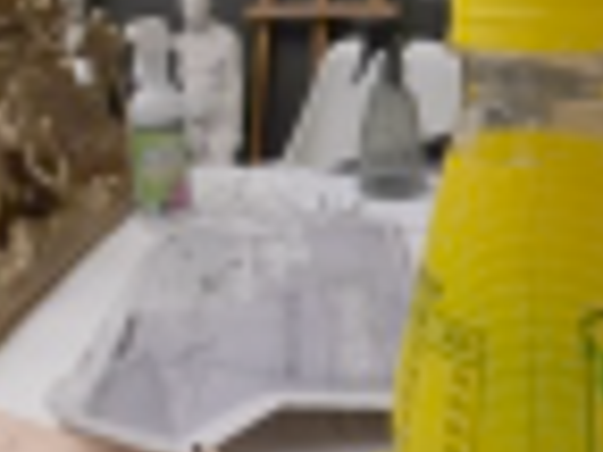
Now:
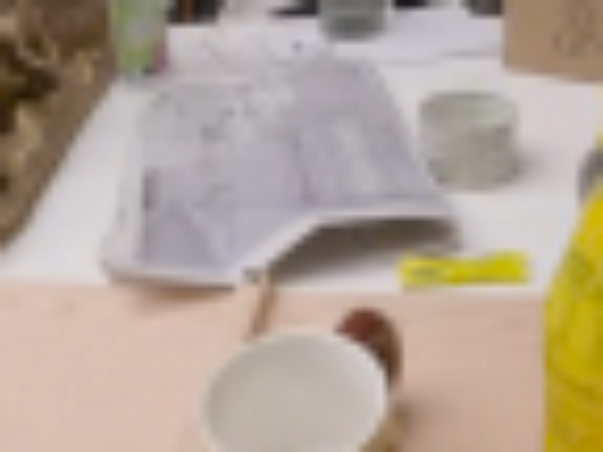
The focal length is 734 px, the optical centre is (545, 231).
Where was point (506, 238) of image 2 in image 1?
hidden
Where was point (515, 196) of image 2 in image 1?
hidden
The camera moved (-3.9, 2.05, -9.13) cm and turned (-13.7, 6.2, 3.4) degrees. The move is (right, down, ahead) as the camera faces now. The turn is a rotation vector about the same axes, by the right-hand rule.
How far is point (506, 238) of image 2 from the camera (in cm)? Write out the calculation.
Same point in image 1: hidden, so can't triangulate
Depth ≈ 55.8 cm
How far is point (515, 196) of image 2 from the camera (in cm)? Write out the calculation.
Same point in image 1: hidden, so can't triangulate
Depth ≈ 61.1 cm
